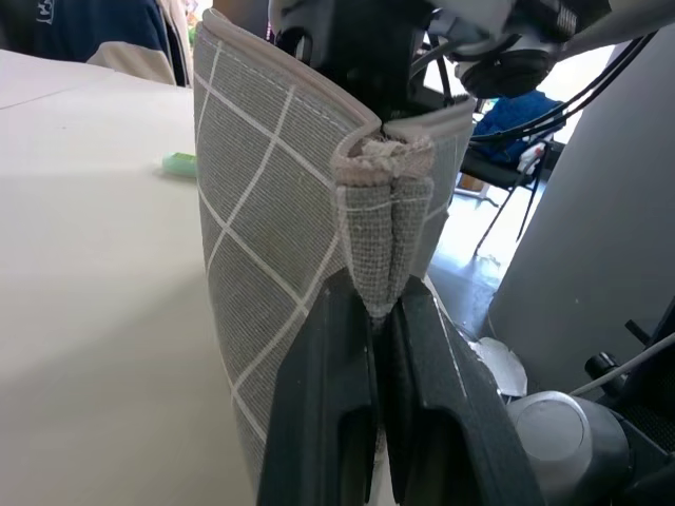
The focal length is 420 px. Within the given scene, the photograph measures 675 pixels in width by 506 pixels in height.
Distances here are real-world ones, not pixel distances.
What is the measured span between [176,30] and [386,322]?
1.03 meters

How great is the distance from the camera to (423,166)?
6.9cm

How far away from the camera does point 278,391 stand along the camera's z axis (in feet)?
0.20

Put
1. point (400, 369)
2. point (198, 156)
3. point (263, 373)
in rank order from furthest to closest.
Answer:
point (198, 156)
point (263, 373)
point (400, 369)

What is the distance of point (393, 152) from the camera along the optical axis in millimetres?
69

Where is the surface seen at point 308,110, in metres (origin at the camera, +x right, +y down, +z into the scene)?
(-0.008, -0.041, 0.116)

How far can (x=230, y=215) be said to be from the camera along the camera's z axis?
0.15 metres

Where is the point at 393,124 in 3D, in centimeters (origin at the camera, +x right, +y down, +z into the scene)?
(1.3, -2.9, 9.2)

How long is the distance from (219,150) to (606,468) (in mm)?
323

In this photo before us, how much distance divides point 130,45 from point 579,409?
3.364 feet

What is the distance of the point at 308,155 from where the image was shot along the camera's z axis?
117 millimetres

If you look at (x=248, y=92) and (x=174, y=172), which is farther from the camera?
(x=174, y=172)

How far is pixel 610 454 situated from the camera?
28.4cm

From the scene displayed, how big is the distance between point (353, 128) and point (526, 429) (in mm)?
293

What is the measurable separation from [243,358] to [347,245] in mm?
77

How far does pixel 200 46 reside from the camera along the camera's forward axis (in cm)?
16.6

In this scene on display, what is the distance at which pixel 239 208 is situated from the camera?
144mm

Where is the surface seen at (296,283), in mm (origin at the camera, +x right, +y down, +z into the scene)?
(-11, 8, 118)

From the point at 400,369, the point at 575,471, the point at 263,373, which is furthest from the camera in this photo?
the point at 575,471

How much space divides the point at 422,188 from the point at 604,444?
314mm

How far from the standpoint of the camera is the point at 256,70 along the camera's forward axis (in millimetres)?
136

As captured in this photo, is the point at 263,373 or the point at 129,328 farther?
the point at 129,328
